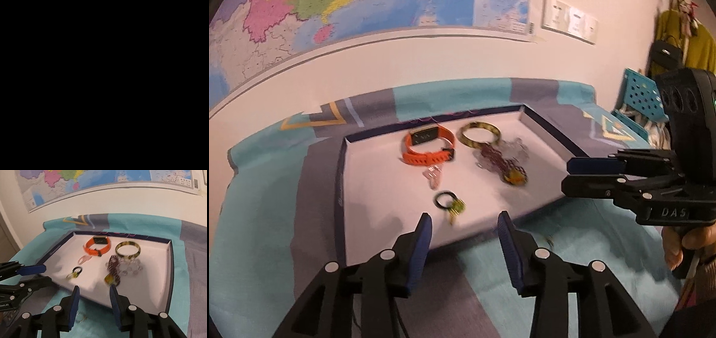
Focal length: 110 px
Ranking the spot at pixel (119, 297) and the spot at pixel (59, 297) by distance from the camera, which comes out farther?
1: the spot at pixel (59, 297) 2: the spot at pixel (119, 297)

1

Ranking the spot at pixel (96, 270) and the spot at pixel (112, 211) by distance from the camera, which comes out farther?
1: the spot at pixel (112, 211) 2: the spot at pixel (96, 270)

1

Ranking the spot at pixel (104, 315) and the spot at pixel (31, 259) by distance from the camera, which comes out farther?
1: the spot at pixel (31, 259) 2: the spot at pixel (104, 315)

1

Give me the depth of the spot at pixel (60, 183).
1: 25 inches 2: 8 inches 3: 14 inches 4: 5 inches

3

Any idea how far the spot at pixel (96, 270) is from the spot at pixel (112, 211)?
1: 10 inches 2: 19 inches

1

